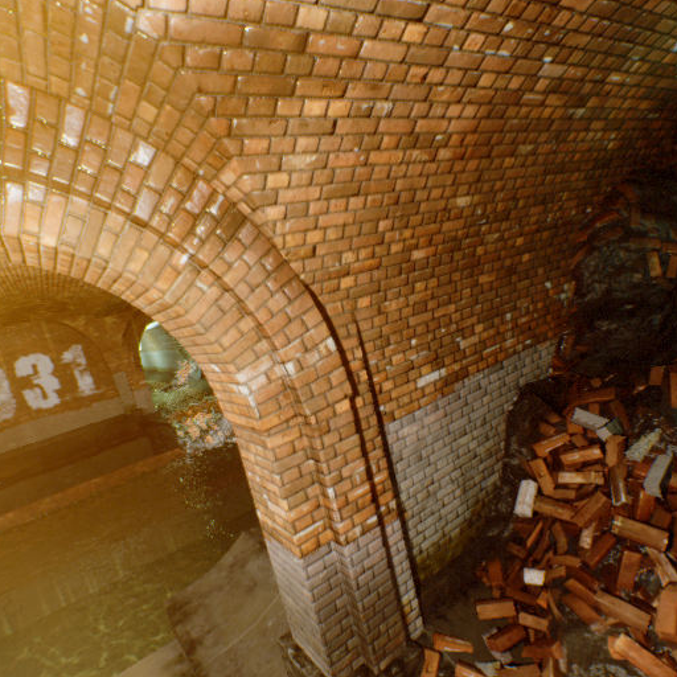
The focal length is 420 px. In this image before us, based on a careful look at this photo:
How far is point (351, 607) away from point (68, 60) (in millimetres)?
3718

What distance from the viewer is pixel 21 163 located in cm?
198

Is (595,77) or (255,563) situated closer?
(595,77)

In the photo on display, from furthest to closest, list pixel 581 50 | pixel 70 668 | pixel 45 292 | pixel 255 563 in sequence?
1. pixel 70 668
2. pixel 45 292
3. pixel 255 563
4. pixel 581 50

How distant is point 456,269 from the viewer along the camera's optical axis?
3.92 metres

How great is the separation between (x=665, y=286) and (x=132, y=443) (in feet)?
46.7

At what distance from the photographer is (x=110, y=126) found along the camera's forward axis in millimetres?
2197

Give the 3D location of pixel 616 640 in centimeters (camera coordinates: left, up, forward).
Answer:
(-185, -203, 280)

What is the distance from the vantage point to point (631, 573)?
3.10m

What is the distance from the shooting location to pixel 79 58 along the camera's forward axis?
181cm

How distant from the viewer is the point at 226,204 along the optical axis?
2.54m

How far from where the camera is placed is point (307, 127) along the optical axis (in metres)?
2.32

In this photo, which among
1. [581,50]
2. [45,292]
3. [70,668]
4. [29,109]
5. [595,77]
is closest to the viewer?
[29,109]

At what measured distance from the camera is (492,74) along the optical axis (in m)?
2.83

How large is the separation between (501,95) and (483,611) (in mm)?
4022

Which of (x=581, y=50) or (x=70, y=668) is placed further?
(x=70, y=668)

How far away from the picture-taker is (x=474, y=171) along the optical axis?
3.46 metres

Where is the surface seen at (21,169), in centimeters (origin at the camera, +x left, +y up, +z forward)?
(151, 79, 198)

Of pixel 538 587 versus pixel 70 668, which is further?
pixel 70 668

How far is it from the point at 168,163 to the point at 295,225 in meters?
0.78

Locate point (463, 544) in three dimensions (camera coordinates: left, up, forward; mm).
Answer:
(-1227, -2050, 4127)

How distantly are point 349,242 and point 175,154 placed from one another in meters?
1.23

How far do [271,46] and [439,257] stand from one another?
222 cm
